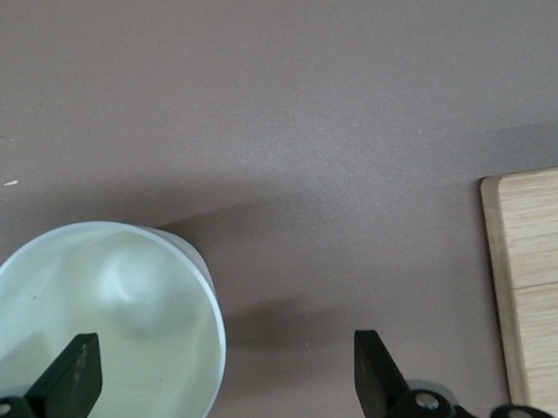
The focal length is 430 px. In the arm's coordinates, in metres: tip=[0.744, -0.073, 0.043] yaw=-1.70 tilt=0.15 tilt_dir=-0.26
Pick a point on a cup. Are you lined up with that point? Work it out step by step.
Cup: at (133, 285)
Spot straight below the gripper: (227, 339)
Offset right in the image ≈ -0.046 m
Offset up in the image ≈ 0.012 m
Image right, in the arm's axes = (cos(yaw), sin(yaw)) = (cos(-1.70), sin(-1.70)) = (-0.129, -0.992)
Image up, in the arm's axes = (-sin(yaw), cos(yaw)) = (0.992, -0.129)
Move = offset right × image right + offset up × image up = -0.046 × (-0.129, -0.992) + 0.012 × (0.992, -0.129) = (0.018, 0.044) m
Target = tip + move = (0.744, -0.073) + (0.018, 0.044) = (0.762, -0.029) m
Distance to move = √(0.018² + 0.044²) = 0.048 m
Lined up (within 0.02 m)? 0.048 ≥ 0.02, so no
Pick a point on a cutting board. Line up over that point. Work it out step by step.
Cutting board: at (546, 216)
Spot straight below the gripper: (227, 339)
Offset right in the image ≈ 0.148 m
Offset up in the image ≈ 0.043 m
Image right, in the arm's axes = (cos(yaw), sin(yaw)) = (cos(-1.70), sin(-1.70)) = (-0.129, -0.992)
Image up, in the arm's axes = (-sin(yaw), cos(yaw)) = (0.992, -0.129)
Move = offset right × image right + offset up × image up = 0.148 × (-0.129, -0.992) + 0.043 × (0.992, -0.129) = (0.024, -0.152) m
Target = tip + move = (0.744, -0.073) + (0.024, -0.152) = (0.768, -0.225) m
Distance to move = √(0.024² + (-0.152)²) = 0.154 m
Lined up before the move (within 0.02 m)? 0.154 ≥ 0.02, so no
